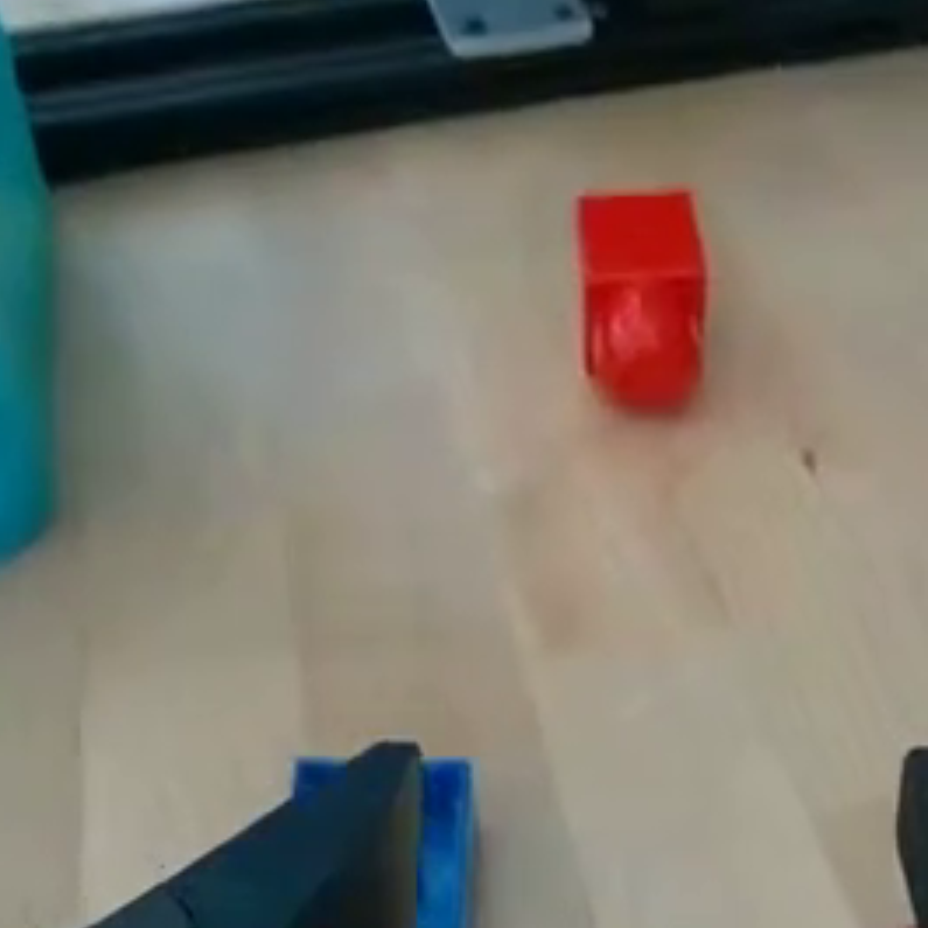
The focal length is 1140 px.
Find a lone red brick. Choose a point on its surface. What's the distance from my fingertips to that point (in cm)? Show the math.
Where the fingertips would meet: at (671, 812), depth ≈ 11.0 cm
Lone red brick: at (635, 292), depth ≈ 27.9 cm
Ahead = object depth - fingertip depth = 27.9 - 11.0 = 16.9 cm
Right of the fingertips ≈ 0.7 cm
Down from the fingertips ≈ -9.8 cm
Distance = √(ahead² + right² + down²) = √(16.9² + 0.7² + (-9.8)²) = 19.5 cm
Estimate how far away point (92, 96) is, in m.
0.375
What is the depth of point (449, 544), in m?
0.267
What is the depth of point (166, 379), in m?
0.307
